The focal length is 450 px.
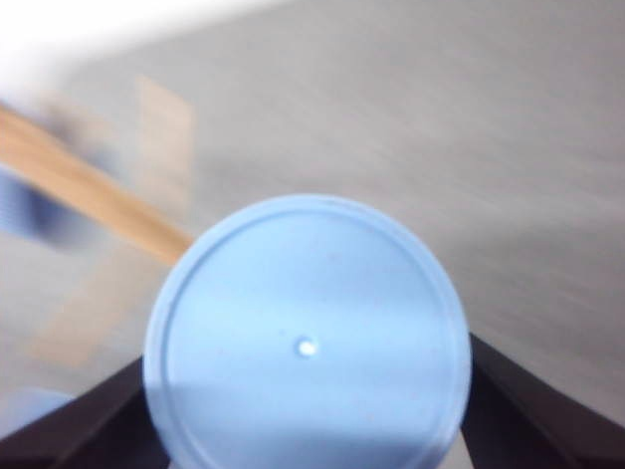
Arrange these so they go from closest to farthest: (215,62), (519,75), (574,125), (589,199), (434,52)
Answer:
(589,199)
(574,125)
(519,75)
(434,52)
(215,62)

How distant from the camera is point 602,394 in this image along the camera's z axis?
10.02 inches

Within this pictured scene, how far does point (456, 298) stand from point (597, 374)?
0.234m

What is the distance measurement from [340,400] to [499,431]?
0.087 feet

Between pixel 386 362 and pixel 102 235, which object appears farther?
pixel 102 235

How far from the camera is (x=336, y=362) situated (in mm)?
81

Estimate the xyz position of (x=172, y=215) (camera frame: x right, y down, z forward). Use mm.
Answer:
(-154, -21, 500)

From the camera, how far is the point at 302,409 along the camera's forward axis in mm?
80

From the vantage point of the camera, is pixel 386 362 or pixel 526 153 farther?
pixel 526 153

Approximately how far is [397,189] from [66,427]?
1.101 feet

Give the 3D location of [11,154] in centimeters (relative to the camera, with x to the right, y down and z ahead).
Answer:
(-15.8, -4.2, 23.9)

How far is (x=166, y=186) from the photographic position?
1.737ft

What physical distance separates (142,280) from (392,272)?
1.429 feet

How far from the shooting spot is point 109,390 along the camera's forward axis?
0.274 ft

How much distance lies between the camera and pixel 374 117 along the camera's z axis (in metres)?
0.434

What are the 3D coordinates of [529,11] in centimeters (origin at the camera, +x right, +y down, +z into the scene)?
(19.8, -20.3, 40.8)

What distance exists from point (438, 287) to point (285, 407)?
0.116 ft

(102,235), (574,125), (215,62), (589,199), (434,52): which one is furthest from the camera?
(215,62)

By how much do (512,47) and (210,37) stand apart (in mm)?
414

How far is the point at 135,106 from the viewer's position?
0.642 metres

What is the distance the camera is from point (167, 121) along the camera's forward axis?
589 millimetres

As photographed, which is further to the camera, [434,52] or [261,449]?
[434,52]

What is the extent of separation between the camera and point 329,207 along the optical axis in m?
0.086
